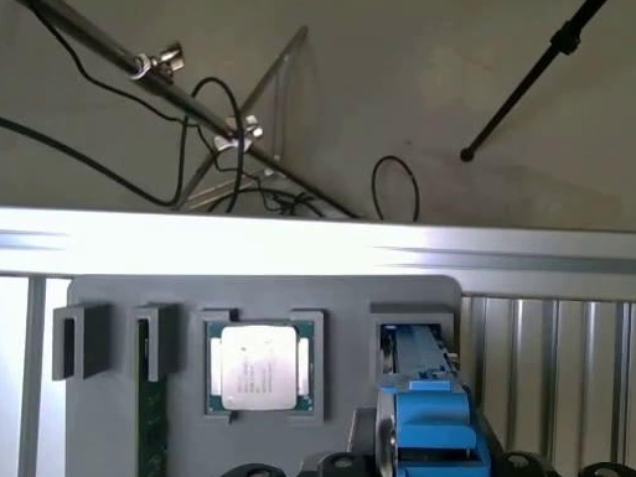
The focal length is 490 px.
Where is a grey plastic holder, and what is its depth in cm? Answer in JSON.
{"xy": [81, 326], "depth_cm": 23.2}
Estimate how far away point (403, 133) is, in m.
1.103
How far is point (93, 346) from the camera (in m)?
0.241
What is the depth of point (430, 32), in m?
1.115
